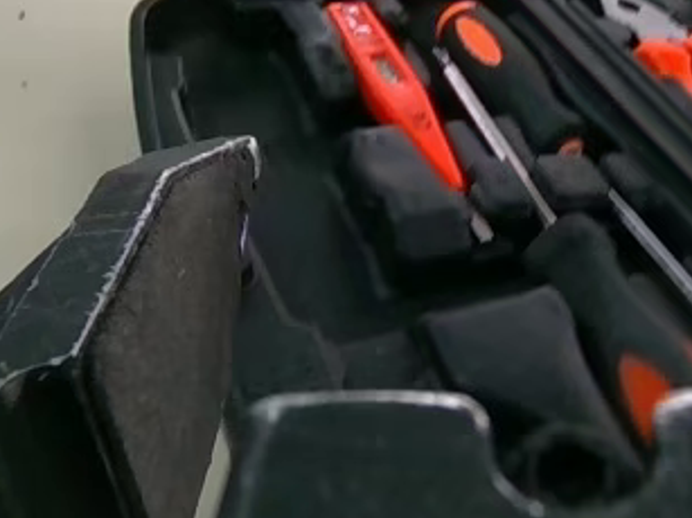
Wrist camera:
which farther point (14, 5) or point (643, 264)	point (14, 5)
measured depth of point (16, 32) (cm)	32.2
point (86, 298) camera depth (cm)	6.6
